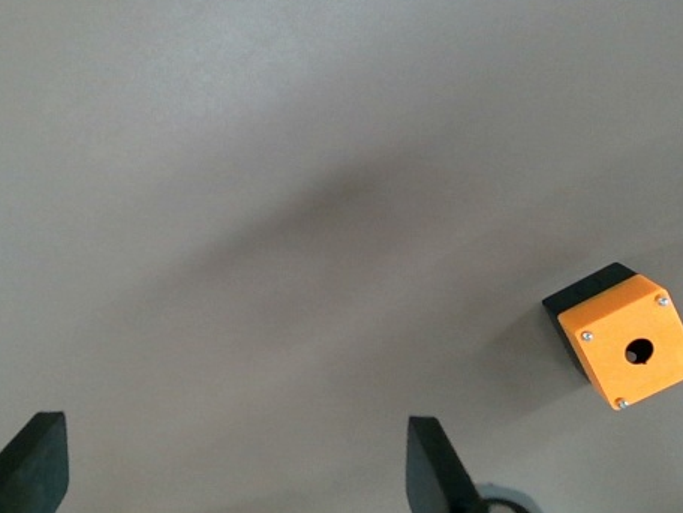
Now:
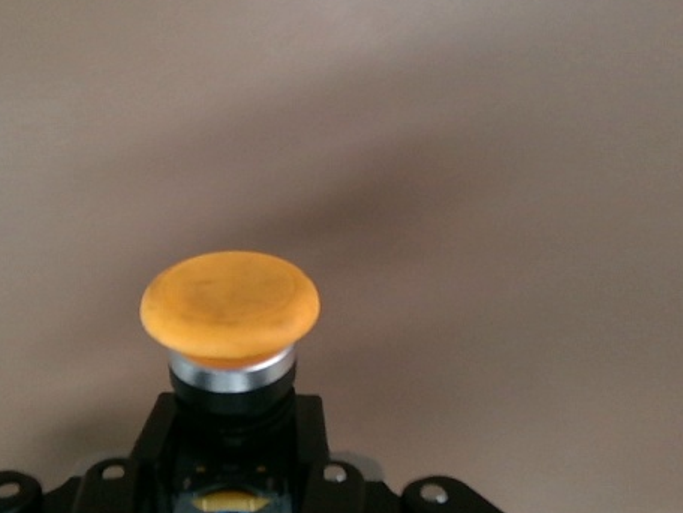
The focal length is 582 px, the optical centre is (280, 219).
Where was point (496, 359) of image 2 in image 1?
[292, 397]
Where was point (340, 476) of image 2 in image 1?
on the gripper
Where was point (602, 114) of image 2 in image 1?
[311, 175]
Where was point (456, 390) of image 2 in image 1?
[267, 432]
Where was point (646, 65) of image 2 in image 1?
[332, 129]
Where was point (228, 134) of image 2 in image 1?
[7, 250]
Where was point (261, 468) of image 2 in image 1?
moved
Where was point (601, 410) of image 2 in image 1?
[394, 422]
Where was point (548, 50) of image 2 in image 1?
[250, 131]
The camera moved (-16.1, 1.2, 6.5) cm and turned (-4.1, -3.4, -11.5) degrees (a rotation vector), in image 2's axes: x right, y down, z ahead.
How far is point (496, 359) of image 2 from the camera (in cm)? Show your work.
Match in image 1: (292, 397)
Lens distortion: small
Without the rotation = (292, 397) rotated by (4.1, 3.4, 11.5) degrees = (295, 355)
Parallax in x = 295 - 496 = -201 px
Pixels from centre = 295 - 280 = 15 px
Depth = (focal length · move right - pixels from centre · move ahead) / parallax = (582 · (-16.1) - 15 · 6.5) / (-201) = (-9370.2 - 97.5) / (-201) = -9467.7 / (-201) = 47.1 cm
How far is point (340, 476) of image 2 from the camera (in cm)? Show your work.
Match in image 1: it moves with the camera, so can't triangulate
Depth by eye ≈ 11.6 cm
